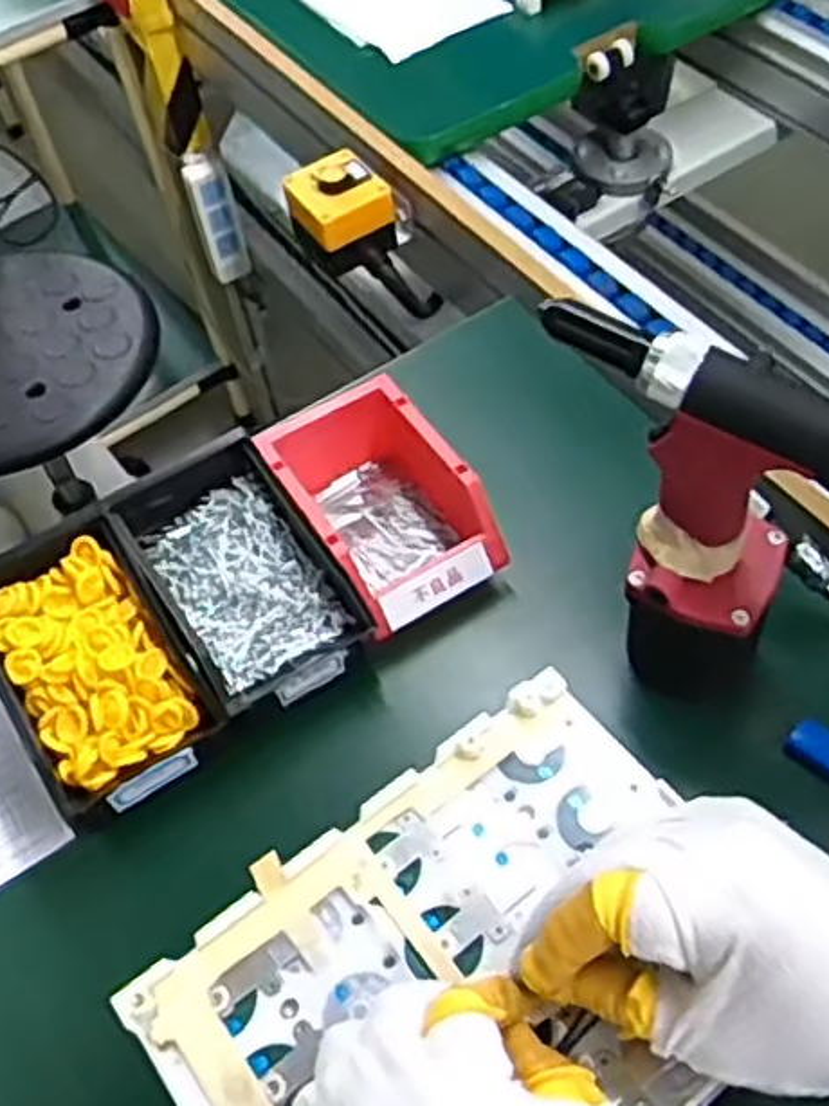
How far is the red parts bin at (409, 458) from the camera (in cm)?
72.0
